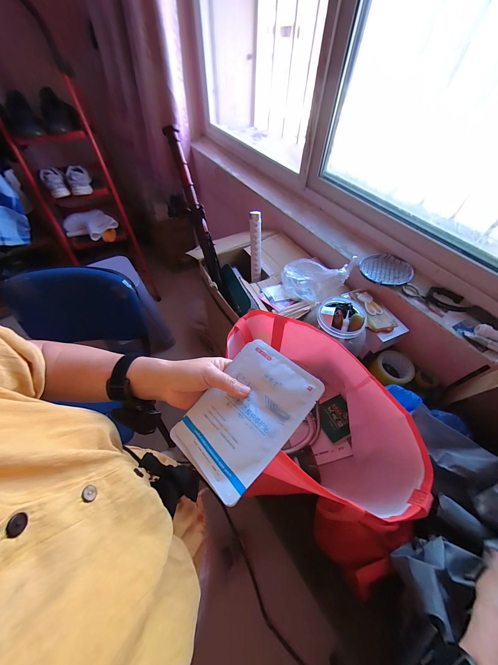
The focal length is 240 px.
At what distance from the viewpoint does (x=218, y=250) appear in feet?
3.079

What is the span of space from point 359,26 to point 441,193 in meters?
0.961

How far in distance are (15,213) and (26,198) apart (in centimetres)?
28.1

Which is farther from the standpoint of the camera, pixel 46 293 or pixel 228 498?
pixel 46 293

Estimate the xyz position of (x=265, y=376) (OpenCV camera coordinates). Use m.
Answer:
(0.021, 0.056, 0.308)

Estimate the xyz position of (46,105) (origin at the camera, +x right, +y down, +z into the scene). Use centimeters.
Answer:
(-93.4, -104.5, 109.8)

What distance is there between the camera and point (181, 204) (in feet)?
4.879

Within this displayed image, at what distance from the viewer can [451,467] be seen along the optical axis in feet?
1.446

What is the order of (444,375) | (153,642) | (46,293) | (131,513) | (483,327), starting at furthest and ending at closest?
1. (46,293)
2. (444,375)
3. (483,327)
4. (131,513)
5. (153,642)

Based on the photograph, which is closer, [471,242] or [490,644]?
[490,644]

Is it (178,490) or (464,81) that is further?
(464,81)

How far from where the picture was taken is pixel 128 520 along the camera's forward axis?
0.697 ft

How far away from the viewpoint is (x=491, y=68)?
0.732 metres

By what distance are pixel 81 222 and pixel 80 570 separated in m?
1.792

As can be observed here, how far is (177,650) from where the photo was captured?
178 millimetres

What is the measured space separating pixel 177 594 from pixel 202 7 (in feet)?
4.856

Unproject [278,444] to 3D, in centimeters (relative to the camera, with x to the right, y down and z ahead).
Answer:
(3.3, 12.6, 26.9)

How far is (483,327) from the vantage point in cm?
58.0

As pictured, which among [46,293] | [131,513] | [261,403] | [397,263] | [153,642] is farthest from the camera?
[46,293]

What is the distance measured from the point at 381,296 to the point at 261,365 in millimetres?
552

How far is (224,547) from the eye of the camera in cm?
89.4

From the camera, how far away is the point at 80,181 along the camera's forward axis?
4.176 feet

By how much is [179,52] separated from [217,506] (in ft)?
6.163
